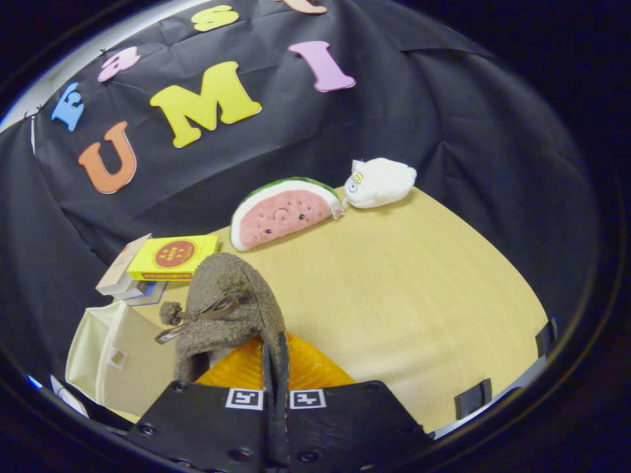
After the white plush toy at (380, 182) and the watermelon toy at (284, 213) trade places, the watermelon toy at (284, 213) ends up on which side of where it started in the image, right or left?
right

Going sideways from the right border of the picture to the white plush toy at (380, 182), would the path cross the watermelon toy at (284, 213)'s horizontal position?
no

